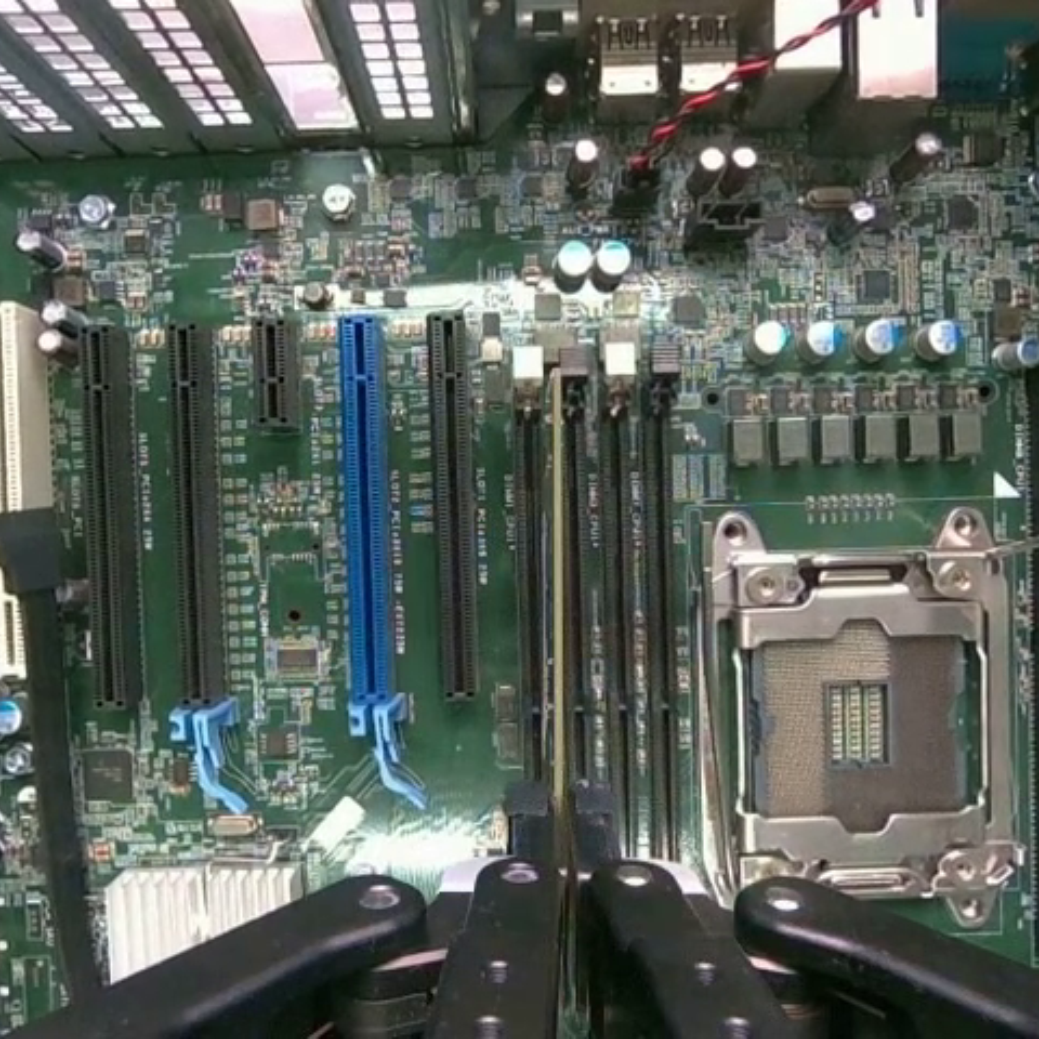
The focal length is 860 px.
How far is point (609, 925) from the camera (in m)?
0.099
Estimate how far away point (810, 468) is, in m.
0.206
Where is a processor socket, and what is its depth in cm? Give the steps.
Pixel: (862, 661)
Edges: (734, 724), (1009, 711)
Size in pixels = √((1009 - 734)² + (724 - 711)²) = 275 px
Real size ≈ 6.8 cm
Distance = focal length × real size / size in pixels = 860 × 6.8 / 275 = 21.3 cm
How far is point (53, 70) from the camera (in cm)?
16.6
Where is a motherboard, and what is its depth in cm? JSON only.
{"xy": [468, 475], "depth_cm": 20.1}
